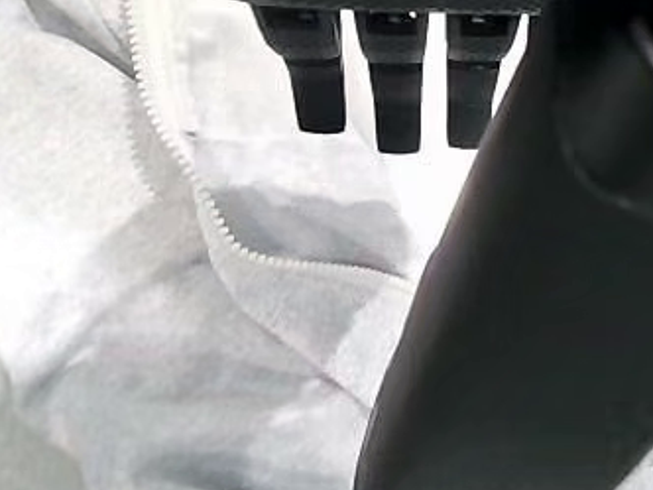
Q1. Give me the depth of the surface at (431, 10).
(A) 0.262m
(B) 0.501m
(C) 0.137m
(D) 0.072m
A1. (D)

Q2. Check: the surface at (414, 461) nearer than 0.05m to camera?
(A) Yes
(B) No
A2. (B)

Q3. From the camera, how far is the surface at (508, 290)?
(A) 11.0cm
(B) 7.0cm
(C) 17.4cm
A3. (B)

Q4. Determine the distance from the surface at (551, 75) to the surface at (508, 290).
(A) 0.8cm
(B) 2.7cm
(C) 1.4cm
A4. (B)

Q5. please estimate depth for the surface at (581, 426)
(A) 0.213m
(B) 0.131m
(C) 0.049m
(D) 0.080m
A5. (D)

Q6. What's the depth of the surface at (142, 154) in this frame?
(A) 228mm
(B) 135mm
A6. (A)

